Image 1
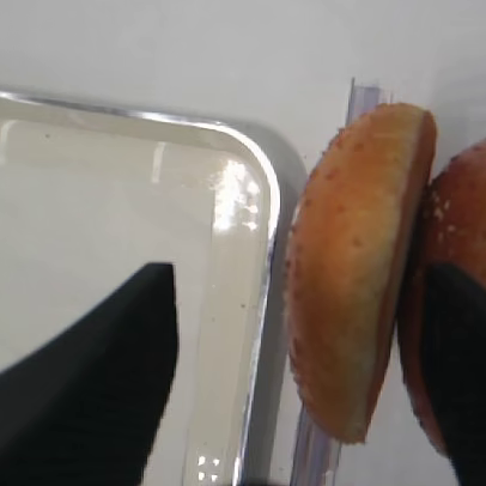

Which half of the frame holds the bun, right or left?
right
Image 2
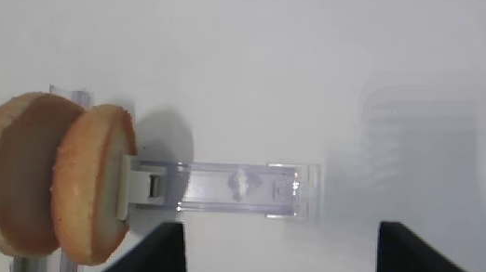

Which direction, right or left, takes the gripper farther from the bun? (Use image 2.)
right
